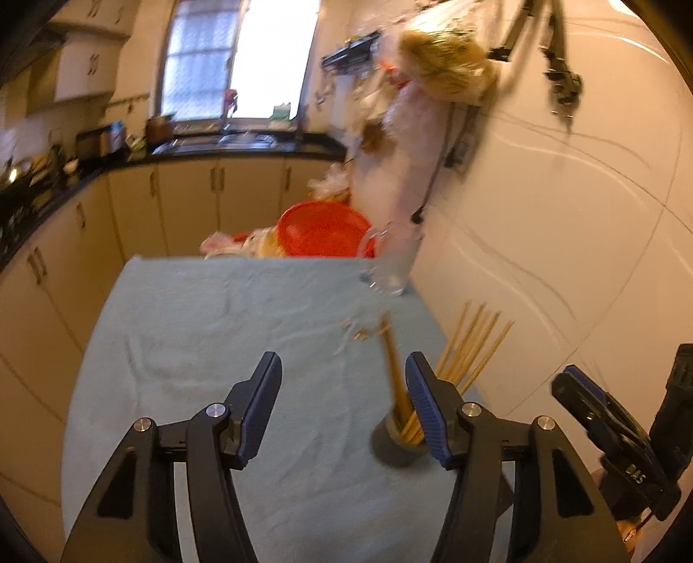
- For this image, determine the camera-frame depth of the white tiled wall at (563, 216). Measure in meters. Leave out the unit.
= 0.340
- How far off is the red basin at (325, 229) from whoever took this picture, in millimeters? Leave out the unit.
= 1044
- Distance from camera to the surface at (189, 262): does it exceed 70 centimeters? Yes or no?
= no
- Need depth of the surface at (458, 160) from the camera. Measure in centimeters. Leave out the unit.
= 57.5
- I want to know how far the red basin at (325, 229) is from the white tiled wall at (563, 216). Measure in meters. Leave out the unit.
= 0.850
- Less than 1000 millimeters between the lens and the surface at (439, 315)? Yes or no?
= yes
